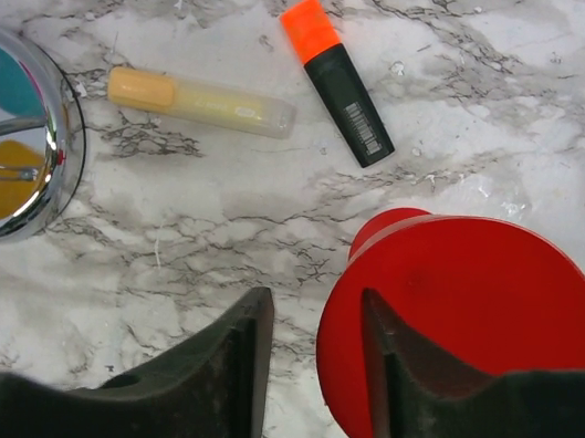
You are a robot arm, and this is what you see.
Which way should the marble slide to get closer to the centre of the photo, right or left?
left
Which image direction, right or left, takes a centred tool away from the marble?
left
